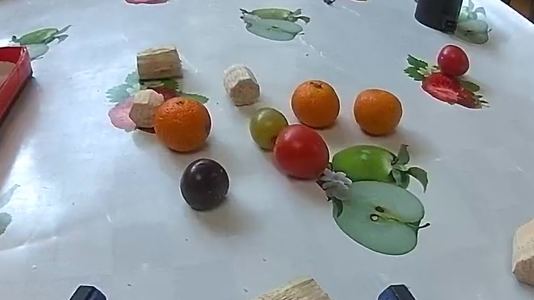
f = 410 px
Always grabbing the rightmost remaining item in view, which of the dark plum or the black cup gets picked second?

the dark plum

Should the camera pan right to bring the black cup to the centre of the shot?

yes

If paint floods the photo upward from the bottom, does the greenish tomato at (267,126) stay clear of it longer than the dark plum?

yes

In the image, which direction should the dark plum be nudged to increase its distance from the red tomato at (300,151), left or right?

left

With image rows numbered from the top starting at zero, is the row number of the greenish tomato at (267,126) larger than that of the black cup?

yes

